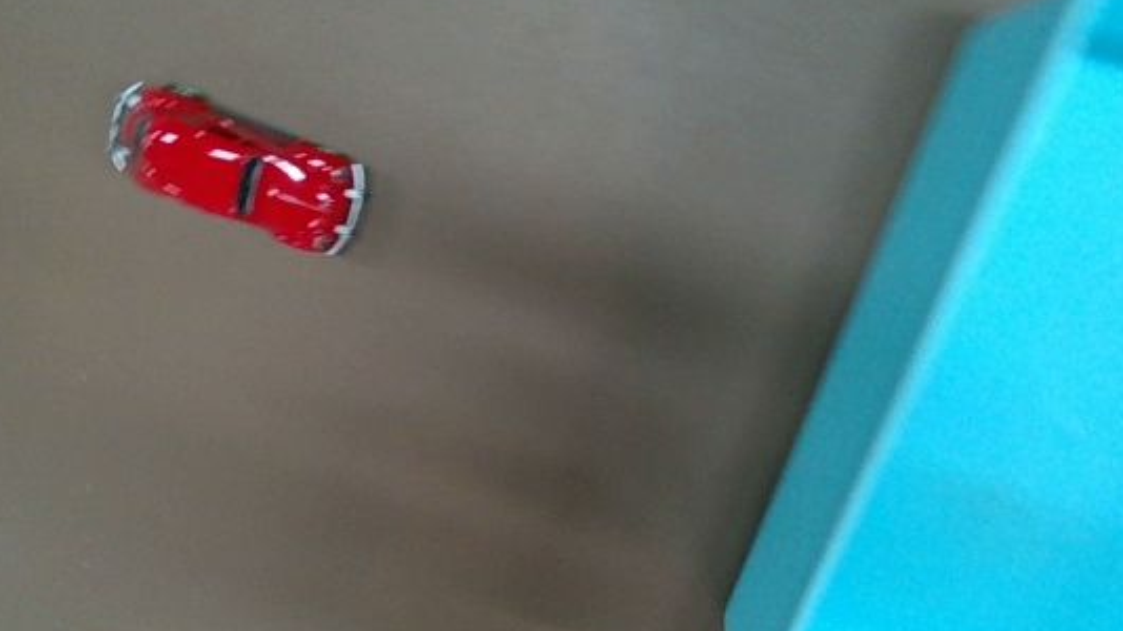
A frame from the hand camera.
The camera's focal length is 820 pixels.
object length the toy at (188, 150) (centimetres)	12.1
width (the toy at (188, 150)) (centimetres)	4.7
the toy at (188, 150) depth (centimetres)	34.4
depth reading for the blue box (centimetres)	40.1
